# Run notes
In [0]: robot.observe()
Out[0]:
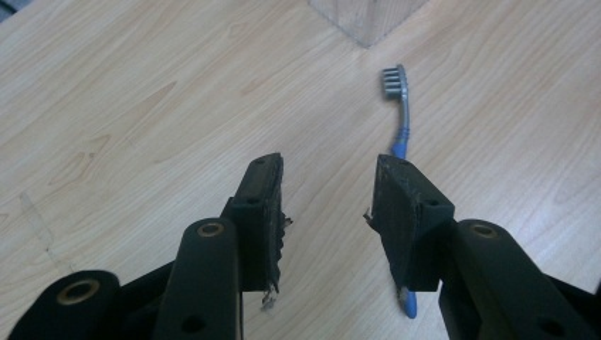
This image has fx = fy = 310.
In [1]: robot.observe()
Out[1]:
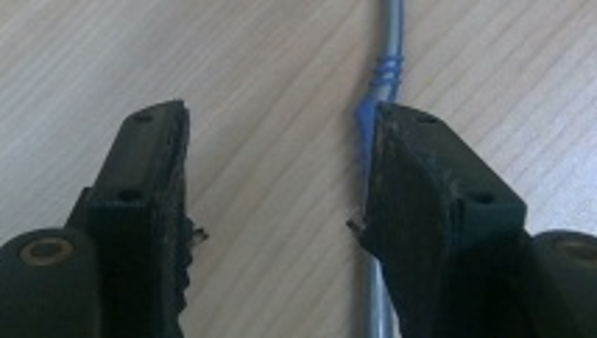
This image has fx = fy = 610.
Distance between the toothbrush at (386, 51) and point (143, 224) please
0.120 m
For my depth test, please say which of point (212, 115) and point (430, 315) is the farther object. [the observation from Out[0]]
point (212, 115)
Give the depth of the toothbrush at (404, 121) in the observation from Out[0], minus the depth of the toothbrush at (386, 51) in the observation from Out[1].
0.051 m
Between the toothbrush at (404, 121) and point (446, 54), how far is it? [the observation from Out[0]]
0.076 m
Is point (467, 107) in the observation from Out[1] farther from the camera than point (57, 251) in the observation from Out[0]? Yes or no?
no
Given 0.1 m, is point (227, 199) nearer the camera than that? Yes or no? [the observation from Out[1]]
no
